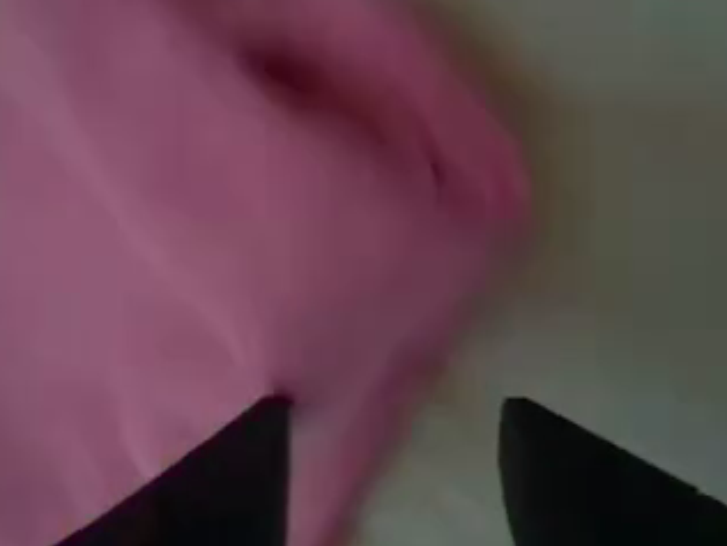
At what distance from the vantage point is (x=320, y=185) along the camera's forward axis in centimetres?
12.0

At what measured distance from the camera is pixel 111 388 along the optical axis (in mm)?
146

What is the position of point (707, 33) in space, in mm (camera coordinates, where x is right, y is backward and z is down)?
(45, -101, -32)

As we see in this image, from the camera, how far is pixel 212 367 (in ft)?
0.44

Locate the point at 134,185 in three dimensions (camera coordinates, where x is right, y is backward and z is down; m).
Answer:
(-0.042, -0.135, -0.016)

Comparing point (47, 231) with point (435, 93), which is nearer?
point (435, 93)

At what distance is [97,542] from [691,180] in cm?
8.9

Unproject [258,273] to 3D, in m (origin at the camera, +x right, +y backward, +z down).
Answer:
(-0.018, -0.125, 0.000)

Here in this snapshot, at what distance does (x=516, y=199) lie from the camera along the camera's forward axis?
4.71 inches

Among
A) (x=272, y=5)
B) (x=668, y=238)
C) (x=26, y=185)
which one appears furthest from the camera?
(x=26, y=185)

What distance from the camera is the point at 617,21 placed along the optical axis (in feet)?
0.35

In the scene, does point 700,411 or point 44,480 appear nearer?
point 700,411

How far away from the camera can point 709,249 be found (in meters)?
0.11

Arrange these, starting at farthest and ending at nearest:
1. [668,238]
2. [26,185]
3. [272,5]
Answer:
[26,185]
[272,5]
[668,238]

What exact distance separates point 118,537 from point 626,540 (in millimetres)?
47

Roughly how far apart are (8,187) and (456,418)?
103 millimetres

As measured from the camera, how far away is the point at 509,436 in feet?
0.33

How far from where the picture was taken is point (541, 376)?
0.416ft

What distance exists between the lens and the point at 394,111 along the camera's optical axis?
12.2 centimetres

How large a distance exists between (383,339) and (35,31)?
8.8 cm

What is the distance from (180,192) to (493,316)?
0.06 meters

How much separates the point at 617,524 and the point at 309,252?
67 millimetres
